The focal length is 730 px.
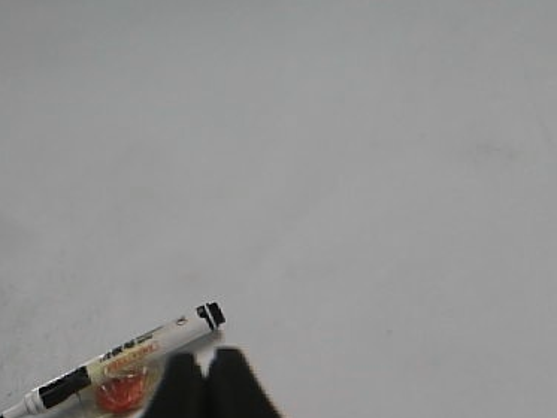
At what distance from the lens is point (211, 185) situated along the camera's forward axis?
1.674ft

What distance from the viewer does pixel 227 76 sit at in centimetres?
60.0

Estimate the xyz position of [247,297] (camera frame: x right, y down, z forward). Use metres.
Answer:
(-0.019, 0.052, 0.431)

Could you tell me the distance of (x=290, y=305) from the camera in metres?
0.419

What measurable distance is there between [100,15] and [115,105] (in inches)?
7.22

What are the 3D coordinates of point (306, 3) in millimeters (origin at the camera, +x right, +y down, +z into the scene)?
(24, -178, 641)

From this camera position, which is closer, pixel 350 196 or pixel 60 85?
pixel 350 196

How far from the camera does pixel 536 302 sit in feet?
1.240

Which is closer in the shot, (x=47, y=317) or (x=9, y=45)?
(x=47, y=317)

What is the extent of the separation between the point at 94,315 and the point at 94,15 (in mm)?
417

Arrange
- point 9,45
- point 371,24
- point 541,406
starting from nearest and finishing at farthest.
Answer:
point 541,406
point 371,24
point 9,45

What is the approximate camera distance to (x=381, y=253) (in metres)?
0.426

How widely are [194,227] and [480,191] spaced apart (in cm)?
17.9

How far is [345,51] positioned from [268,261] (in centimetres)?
20.8

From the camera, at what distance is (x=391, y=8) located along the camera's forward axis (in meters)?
0.595

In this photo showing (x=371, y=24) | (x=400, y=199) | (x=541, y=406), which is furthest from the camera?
(x=371, y=24)

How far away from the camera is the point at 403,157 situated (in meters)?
0.474

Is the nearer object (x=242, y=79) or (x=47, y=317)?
(x=47, y=317)

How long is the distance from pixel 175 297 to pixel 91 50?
0.356 meters

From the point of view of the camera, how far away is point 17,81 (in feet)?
2.340

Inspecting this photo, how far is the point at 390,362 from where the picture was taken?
37.6cm

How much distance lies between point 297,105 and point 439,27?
12.0 cm

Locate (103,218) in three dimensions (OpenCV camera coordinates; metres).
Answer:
(-0.126, 0.007, 0.520)
